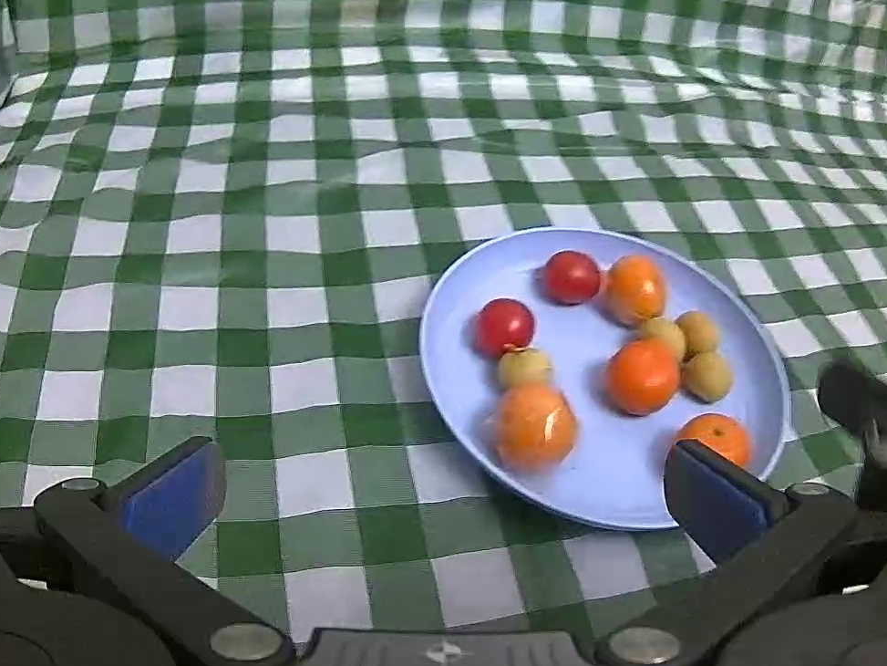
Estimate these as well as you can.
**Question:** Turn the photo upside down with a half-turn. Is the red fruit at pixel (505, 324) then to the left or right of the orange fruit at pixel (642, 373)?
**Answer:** Right

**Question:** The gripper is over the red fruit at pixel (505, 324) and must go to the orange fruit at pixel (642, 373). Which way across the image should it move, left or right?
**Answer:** Right

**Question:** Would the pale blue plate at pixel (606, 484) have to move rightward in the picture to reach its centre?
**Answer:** No

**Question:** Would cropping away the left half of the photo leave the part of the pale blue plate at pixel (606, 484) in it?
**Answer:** Yes

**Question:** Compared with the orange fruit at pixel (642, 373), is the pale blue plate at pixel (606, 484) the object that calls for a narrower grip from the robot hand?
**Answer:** No

